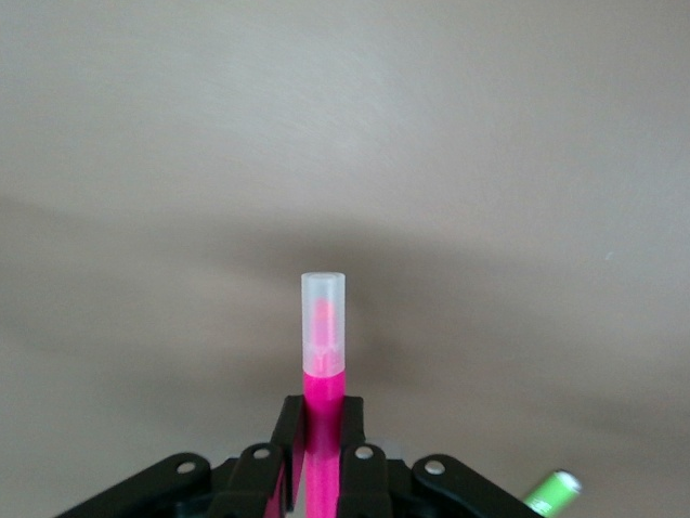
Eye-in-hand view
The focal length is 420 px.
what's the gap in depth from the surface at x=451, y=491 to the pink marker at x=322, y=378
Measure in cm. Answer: 4.9 centimeters.
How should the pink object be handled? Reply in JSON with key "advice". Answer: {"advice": "Grip it firmly by its body, not by the translucent cap, which could come off."}
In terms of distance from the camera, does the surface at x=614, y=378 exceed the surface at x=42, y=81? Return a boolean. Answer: True
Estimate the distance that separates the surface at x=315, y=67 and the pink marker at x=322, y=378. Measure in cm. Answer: 17.3 centimeters.
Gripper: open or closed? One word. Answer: Closed
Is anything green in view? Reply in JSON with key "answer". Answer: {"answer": "yes"}
